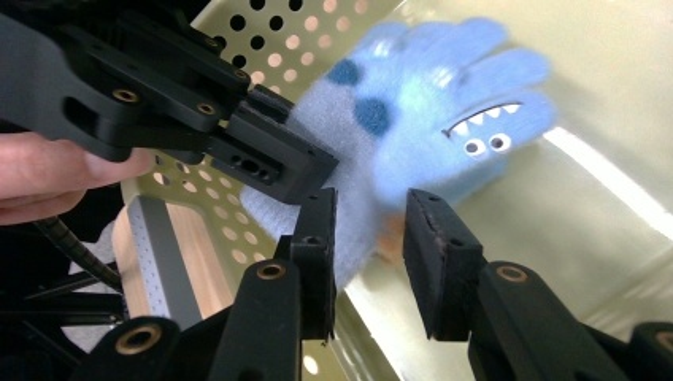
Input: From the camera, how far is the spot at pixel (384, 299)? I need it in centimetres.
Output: 17.2 cm.
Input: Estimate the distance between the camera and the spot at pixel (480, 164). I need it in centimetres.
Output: 12.5 cm.
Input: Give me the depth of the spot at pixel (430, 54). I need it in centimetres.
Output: 13.2 cm.
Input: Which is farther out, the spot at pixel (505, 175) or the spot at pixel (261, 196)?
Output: The spot at pixel (505, 175).
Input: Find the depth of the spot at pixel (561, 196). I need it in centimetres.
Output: 15.0 cm.
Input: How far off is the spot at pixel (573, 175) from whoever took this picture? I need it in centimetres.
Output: 15.0 cm.
